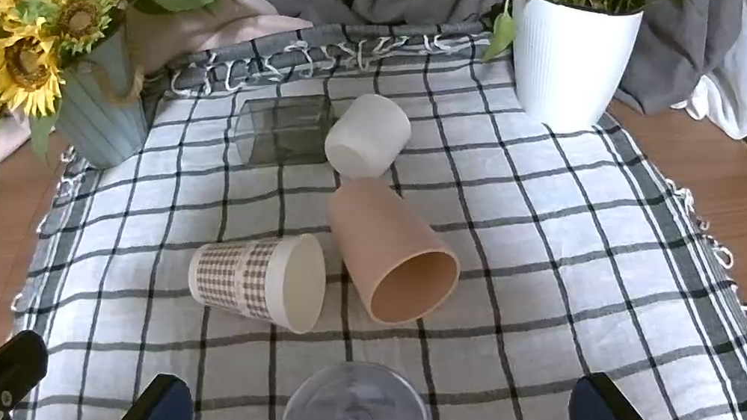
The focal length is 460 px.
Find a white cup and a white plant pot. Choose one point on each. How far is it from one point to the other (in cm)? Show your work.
White cup: at (366, 137), depth: about 40.9 cm
White plant pot: at (570, 54), depth: about 39.7 cm
Gap across the image: about 21.8 cm
Depth gap = 40.9 - 39.7 = 1.2 cm
Straight-line distance = sqrt(gap across the image^2 + depth gap^2) = sqrt(21.8^2 + 1.2^2) = 21.8 cm
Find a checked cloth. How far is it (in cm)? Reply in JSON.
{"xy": [587, 266], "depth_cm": 36.8}
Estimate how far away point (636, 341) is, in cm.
32.0
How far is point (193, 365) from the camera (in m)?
0.339
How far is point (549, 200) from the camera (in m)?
0.417
